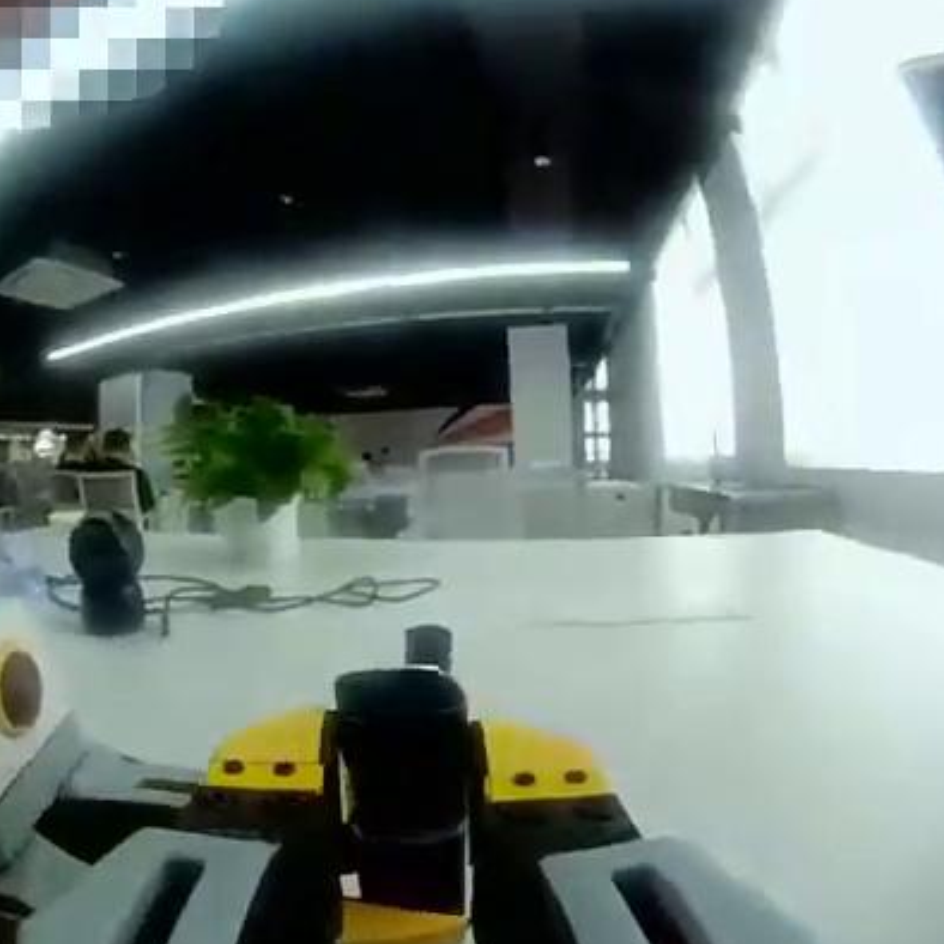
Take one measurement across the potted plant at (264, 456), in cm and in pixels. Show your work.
True size ≈ 25.1 cm
Endpoints: (205, 506), (312, 417)
Size in the image = √((312 − 205)² + (506 − 417)²) = 139 px
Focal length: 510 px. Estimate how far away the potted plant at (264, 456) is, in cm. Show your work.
Depth = focal length × true size ÷ size in the image = 510 × 25.1 ÷ 139 = 92.1 cm
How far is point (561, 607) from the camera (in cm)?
61.9
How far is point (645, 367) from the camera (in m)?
4.002
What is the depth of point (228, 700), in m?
0.353
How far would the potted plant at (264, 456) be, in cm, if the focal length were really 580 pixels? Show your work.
Depth = focal length × true size ÷ size in the image = 580 × 25.1 ÷ 139 = 104.7 cm
